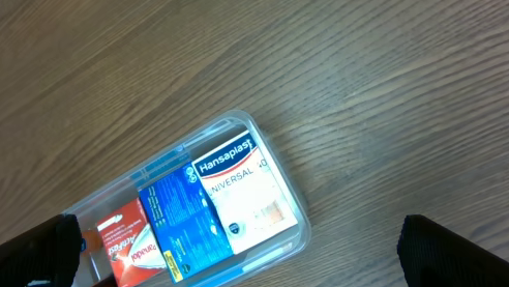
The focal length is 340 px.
how far do the fingers have to go forward to get to the red box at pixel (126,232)
(Unit: m) Format: JSON
Answer: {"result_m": 0.229}
Is the red box leftward or rightward of the gripper? Format: JSON
Answer: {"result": "left"}
